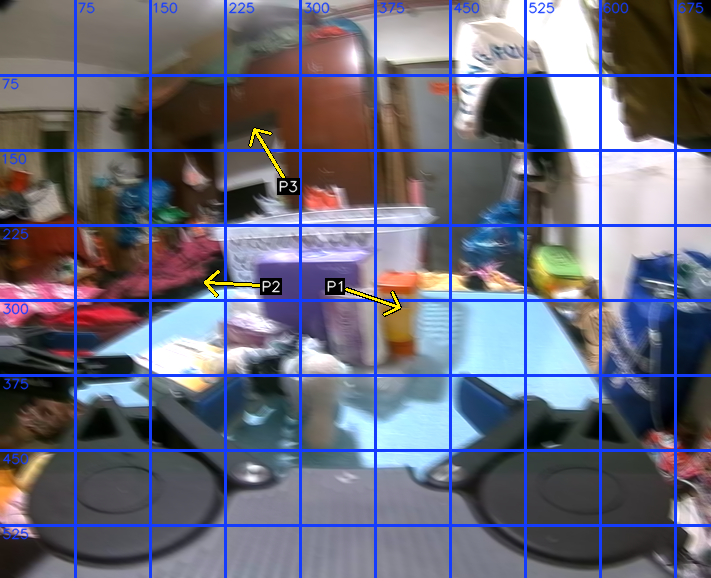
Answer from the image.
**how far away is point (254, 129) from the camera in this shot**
Estimated at 287.7 cm.

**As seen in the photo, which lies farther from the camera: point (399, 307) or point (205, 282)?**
Point (205, 282) sits farther back.

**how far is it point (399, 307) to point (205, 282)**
121.9 cm

